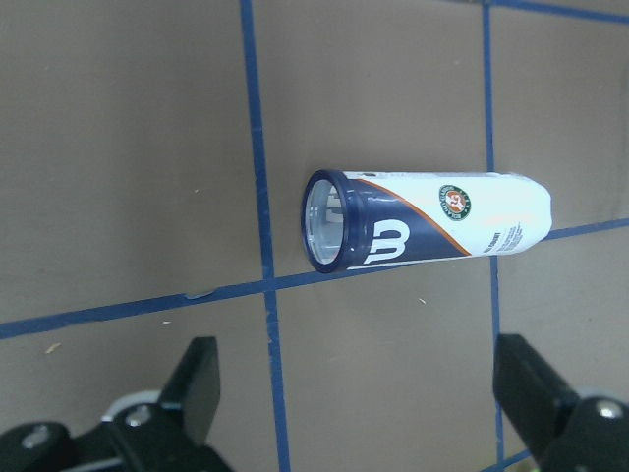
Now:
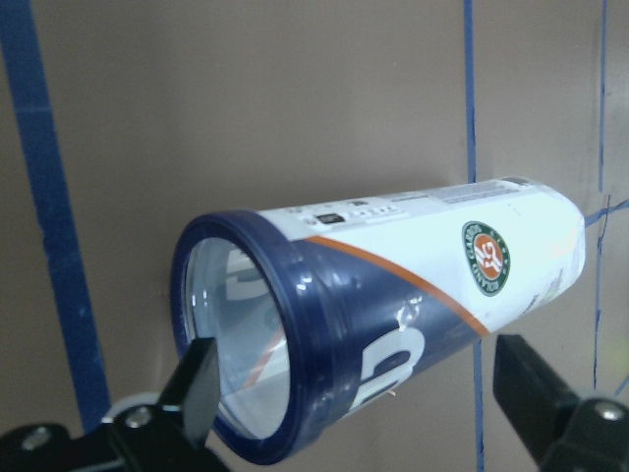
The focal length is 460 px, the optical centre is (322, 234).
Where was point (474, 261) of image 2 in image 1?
[444, 201]
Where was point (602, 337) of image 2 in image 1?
out of view
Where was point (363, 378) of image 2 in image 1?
[374, 235]
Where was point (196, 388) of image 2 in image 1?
on the gripper
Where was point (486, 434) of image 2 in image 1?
hidden
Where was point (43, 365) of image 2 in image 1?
[250, 231]
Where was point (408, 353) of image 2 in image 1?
[399, 233]
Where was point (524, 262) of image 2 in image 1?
[485, 211]
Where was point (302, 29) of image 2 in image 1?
[373, 92]
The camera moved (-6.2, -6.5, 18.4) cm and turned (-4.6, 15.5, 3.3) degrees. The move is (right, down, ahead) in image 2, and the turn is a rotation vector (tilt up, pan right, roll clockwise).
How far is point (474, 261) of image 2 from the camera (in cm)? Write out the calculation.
In image 1: (444, 201)
Lens distortion: small
Without the rotation = (444, 201) rotated by (4.6, -15.5, -3.3) degrees = (314, 162)
Parallax in x = 314 − 474 = -160 px
Pixels from centre = 314 − 322 = -8 px
Depth = (focal length × move right − pixels from centre × move ahead) / parallax = (460 × (-6.2) − (-8) × 18.4) / (-160) = (-2852 − (-147.2)) / (-160) = -2704.8 / (-160) = 16.9 cm
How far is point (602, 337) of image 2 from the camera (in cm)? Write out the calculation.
In image 1: out of view, so can't triangulate
Depth by eye ≈ 51.0 cm
